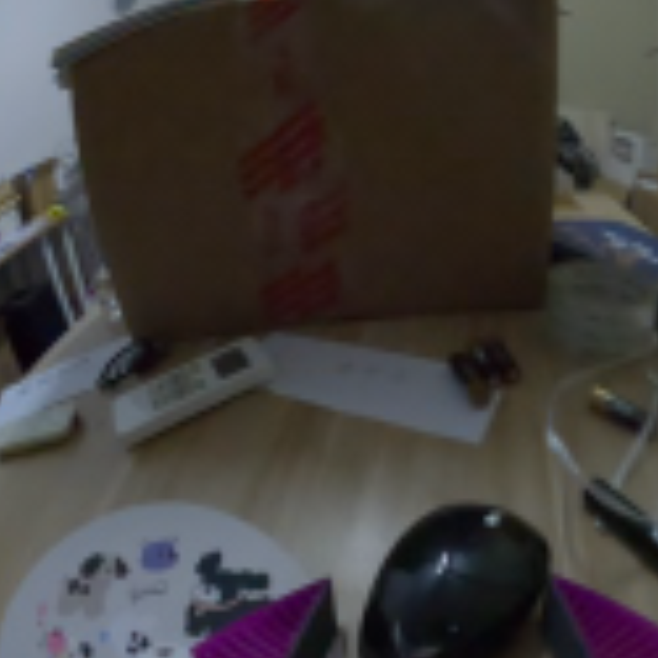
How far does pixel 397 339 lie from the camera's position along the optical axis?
0.38 meters

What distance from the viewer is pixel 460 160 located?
33.7 centimetres

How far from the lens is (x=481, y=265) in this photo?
1.250 feet

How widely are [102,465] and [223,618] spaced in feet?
0.58

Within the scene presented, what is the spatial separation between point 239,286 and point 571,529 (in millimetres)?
331

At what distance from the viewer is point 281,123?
338 millimetres

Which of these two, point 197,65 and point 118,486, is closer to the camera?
point 118,486

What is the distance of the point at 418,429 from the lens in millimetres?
285

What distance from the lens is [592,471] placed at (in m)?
0.22

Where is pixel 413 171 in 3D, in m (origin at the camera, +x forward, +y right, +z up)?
(0.347, 0.061, 0.127)

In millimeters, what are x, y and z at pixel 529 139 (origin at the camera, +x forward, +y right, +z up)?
(321, 148, 158)

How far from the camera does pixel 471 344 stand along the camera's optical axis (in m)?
0.36

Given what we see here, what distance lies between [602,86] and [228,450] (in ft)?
12.56

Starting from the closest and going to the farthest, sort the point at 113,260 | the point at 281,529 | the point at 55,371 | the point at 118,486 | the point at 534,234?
1. the point at 281,529
2. the point at 118,486
3. the point at 534,234
4. the point at 113,260
5. the point at 55,371

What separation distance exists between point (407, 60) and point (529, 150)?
0.12 metres

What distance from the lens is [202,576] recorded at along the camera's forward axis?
8.29 inches

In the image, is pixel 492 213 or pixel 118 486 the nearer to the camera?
pixel 118 486

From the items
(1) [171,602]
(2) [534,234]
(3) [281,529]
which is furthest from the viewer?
(2) [534,234]

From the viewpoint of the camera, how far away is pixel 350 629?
17.5cm

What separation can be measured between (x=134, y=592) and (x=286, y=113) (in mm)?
338

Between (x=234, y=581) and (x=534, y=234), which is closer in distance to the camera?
(x=234, y=581)

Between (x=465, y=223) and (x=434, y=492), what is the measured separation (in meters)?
0.23

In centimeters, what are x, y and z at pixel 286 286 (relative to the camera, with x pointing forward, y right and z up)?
(41.0, -3.8, 3.8)
